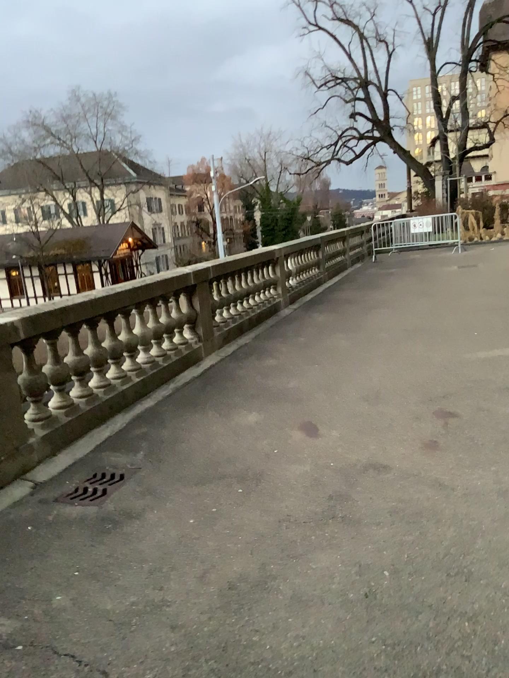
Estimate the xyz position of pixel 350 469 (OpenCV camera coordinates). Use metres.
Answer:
(0.58, 0.82, 3.35)

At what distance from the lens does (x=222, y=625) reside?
2111 millimetres

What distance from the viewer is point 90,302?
477 centimetres

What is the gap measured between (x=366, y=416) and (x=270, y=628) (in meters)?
2.28

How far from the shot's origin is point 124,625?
2.19 m

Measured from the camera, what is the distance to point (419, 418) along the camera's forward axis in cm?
398

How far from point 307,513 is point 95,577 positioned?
107 cm

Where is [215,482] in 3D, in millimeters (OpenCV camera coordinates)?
(-234, 913, 3400)

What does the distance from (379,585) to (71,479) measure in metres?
2.30

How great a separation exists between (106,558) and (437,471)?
1.83 metres

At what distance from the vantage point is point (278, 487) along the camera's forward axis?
3230mm

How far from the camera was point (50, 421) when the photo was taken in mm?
4234

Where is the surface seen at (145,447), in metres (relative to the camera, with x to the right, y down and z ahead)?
(-0.79, 0.85, 4.12)

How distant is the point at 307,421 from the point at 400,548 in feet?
5.62

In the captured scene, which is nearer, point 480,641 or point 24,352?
point 480,641

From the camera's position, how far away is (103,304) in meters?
4.89

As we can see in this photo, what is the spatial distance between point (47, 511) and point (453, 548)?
90.0 inches

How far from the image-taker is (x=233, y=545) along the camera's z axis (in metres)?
2.67

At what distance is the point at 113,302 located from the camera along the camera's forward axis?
498 centimetres
